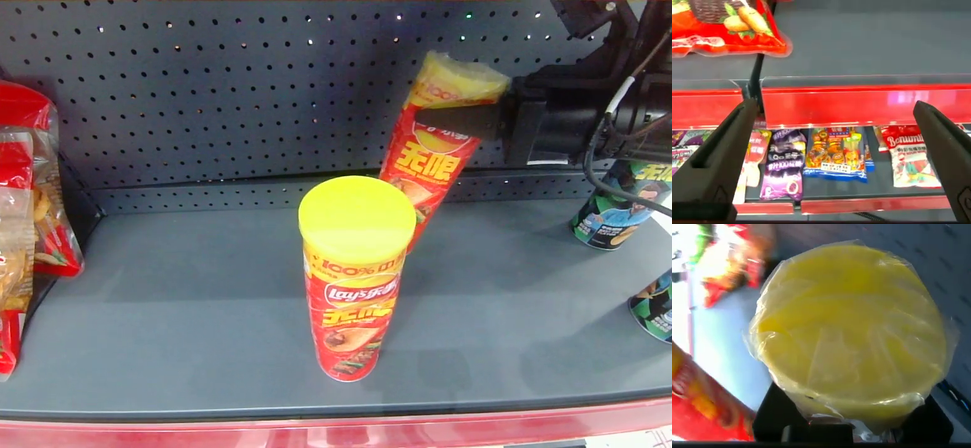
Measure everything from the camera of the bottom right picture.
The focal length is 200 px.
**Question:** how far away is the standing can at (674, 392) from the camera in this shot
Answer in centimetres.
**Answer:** Around 17.2 centimetres.

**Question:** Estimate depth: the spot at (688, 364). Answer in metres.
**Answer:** Depth: 0.191 metres.

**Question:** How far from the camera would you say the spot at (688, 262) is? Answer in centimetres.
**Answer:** Around 68.8 centimetres.

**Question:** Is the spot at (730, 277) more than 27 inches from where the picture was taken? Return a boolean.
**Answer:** False

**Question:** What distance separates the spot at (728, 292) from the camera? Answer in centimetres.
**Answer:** About 56.2 centimetres from the camera.

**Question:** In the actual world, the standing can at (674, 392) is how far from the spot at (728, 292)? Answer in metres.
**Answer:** It comes to 0.444 metres.

